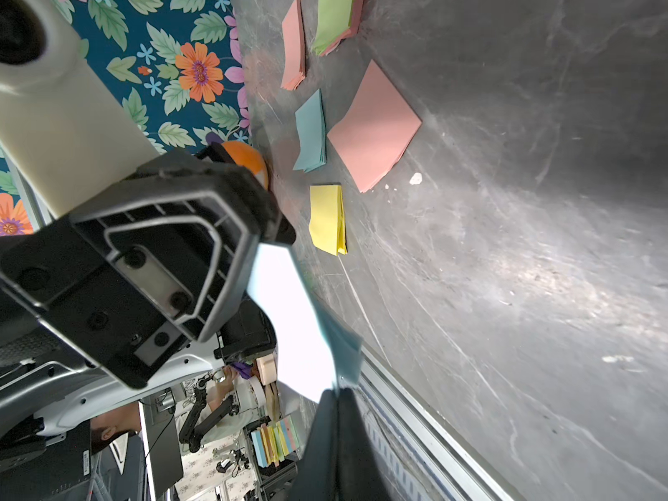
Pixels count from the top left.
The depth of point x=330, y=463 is 6.5 cm.
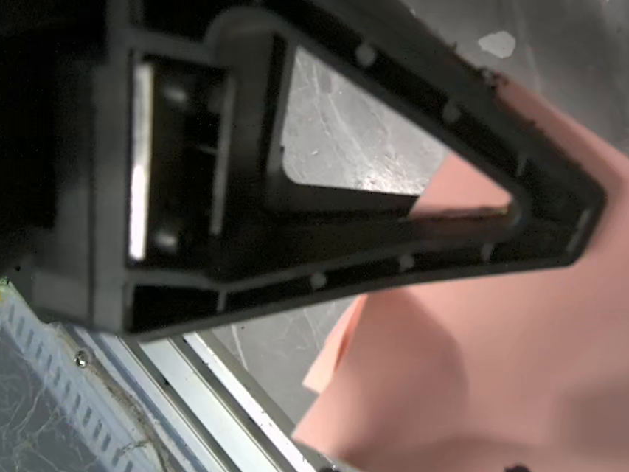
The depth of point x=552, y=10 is 15.1 cm.
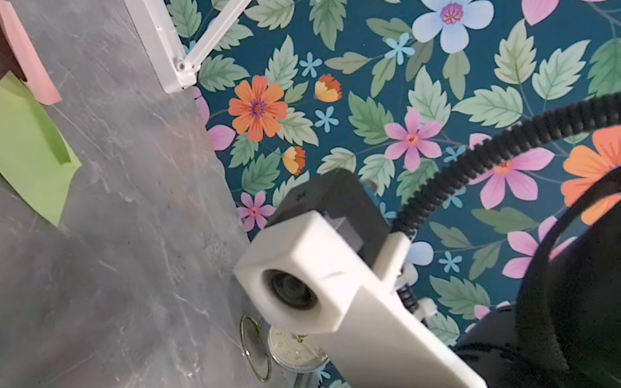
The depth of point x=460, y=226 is 66.9 cm.
